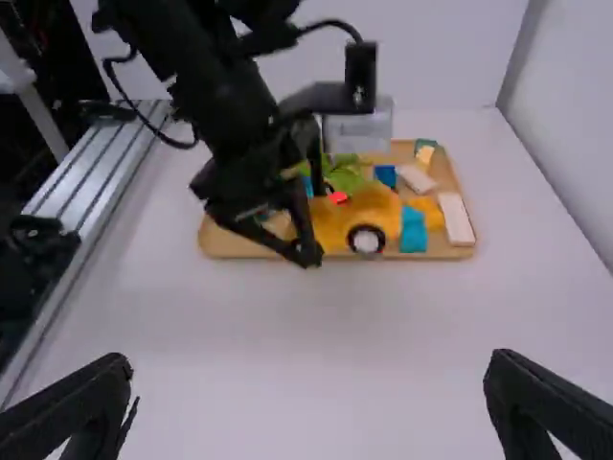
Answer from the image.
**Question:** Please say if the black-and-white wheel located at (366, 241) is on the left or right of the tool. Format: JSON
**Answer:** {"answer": "right"}

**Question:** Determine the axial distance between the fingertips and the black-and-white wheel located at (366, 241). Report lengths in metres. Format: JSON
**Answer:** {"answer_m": 0.366}

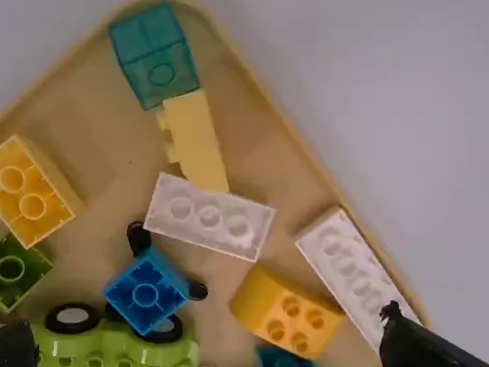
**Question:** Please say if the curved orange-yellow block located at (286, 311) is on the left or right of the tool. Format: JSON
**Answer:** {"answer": "right"}

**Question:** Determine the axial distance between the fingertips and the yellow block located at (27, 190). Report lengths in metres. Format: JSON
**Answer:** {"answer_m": 0.093}

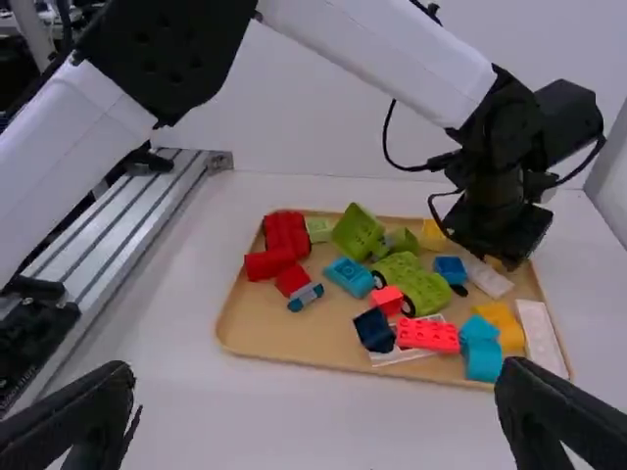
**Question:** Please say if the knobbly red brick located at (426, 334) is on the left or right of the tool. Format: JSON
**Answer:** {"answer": "right"}

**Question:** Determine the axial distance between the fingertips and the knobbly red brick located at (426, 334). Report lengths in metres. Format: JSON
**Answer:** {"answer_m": 0.249}

